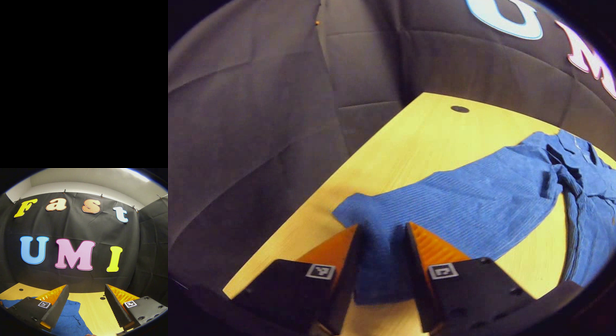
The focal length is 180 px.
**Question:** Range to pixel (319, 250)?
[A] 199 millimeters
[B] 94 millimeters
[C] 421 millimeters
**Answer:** B

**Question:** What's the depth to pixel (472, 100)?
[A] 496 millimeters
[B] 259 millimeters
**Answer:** A

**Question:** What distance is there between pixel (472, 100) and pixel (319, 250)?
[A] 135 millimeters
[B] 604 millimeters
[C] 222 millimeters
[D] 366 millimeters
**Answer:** B

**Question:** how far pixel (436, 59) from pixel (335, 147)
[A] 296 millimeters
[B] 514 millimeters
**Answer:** B

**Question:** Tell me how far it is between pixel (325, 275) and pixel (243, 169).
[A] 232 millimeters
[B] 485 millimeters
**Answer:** B

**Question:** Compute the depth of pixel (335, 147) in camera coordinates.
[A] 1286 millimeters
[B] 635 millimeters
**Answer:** B

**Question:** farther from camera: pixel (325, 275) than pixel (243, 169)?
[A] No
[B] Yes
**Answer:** A

